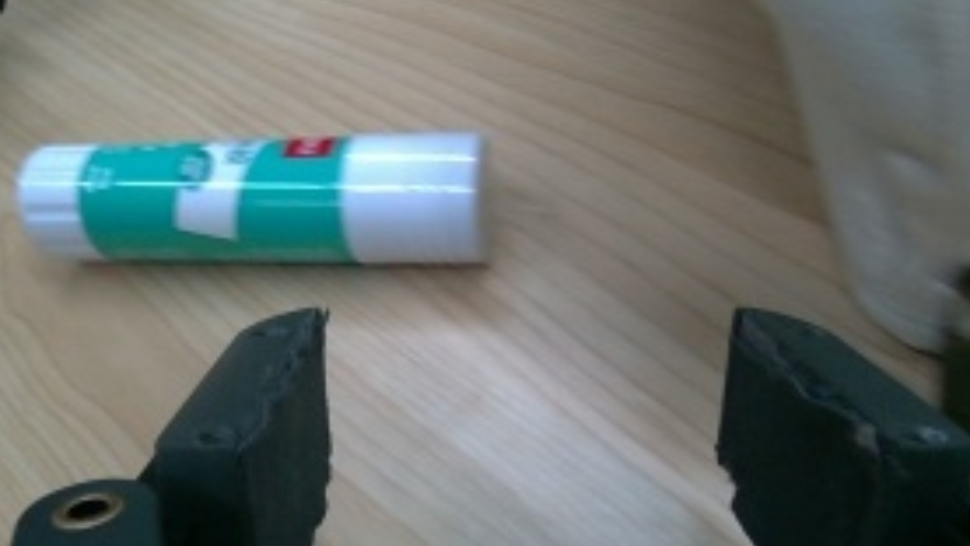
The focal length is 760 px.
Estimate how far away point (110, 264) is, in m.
0.17
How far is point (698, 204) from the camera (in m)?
0.16
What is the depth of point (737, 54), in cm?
18.7
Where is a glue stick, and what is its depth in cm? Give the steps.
Position in the image: (365, 197)
Edges: (252, 141), (252, 260)
Apparent size = 260 − 141 = 119 px
Physical size ≈ 2.4 cm
Depth = focal length × physical size / apparent size = 760 × 2.4 / 119 = 15.3 cm
